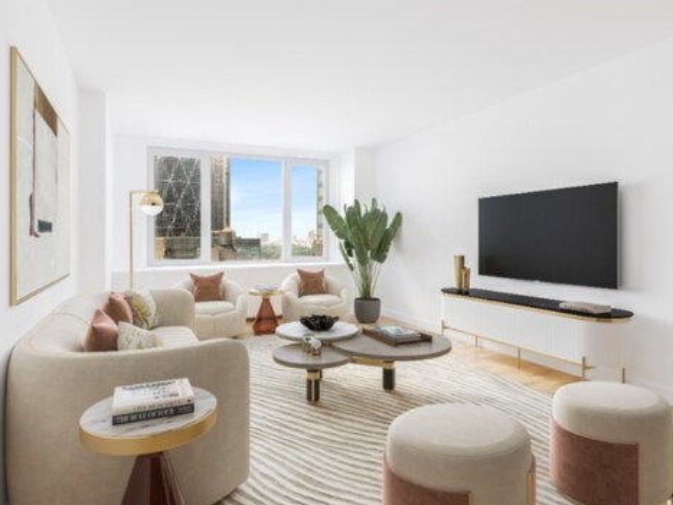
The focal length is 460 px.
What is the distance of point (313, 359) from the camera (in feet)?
10.2

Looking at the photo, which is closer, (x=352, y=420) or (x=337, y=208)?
(x=352, y=420)

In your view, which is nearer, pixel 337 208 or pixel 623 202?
pixel 623 202

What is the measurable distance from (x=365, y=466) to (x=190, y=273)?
12.2ft

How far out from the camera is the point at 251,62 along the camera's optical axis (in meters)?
3.69

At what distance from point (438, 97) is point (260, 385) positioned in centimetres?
328

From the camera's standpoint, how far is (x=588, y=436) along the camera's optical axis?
207 cm

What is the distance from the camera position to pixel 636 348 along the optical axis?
3.67m

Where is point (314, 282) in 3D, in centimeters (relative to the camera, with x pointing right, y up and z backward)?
(-29, -38, -597)

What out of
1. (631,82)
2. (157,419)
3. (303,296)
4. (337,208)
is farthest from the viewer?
(337,208)

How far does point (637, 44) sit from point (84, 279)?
5072mm

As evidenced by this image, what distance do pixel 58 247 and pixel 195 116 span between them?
9.01 feet

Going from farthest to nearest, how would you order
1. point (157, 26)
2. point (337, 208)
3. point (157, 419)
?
point (337, 208)
point (157, 26)
point (157, 419)

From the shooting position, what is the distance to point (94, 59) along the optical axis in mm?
3565

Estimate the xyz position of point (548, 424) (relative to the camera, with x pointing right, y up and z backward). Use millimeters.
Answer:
(1338, -1091, -3019)

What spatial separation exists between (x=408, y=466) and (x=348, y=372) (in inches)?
93.6

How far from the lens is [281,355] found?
3187 mm

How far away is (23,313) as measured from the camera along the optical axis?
87.7 inches

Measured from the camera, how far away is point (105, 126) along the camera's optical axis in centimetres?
458

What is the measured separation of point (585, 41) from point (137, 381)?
3.68 m

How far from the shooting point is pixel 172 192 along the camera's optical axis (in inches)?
262

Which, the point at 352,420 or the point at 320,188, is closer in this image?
the point at 352,420

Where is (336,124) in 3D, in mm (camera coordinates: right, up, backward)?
(-8, 1588, -5719)
